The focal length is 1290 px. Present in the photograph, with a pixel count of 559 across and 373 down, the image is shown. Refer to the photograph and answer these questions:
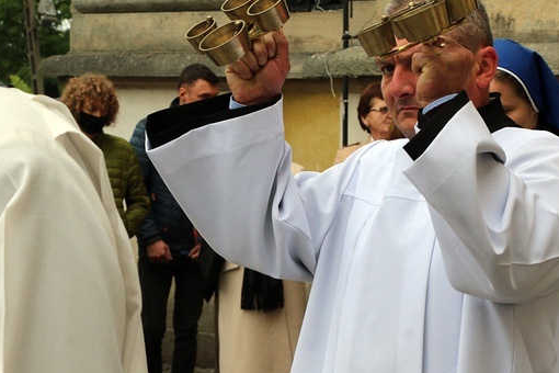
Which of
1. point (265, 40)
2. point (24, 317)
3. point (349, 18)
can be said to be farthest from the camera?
point (349, 18)

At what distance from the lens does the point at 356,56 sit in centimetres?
743

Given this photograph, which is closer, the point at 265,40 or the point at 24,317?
the point at 24,317

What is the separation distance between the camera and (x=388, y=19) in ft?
8.28

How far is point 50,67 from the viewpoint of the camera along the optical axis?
364 inches

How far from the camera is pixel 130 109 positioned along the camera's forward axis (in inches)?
352

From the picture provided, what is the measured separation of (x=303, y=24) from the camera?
8.40 m

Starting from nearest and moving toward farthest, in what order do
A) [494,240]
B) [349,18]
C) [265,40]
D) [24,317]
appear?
1. [24,317]
2. [494,240]
3. [265,40]
4. [349,18]

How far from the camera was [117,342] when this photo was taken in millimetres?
2042

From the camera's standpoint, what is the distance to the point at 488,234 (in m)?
2.29

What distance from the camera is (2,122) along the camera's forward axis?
2.04 m

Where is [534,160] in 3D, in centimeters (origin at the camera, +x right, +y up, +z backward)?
(53, 5, -266)

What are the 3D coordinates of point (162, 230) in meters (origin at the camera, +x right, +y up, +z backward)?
(-0.65, -0.25, -7.21)

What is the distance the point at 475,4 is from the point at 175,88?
623 centimetres

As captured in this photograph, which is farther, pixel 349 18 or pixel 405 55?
pixel 349 18

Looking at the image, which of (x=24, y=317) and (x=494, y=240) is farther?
(x=494, y=240)

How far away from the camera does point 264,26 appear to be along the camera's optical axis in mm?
2676

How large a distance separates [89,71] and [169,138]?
6257mm

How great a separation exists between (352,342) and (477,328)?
0.28 m

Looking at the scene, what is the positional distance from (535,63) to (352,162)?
1142 mm

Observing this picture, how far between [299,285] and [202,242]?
62cm

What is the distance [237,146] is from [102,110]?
409 centimetres

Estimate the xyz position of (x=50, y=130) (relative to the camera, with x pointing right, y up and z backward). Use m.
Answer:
(-0.38, 0.09, -2.13)
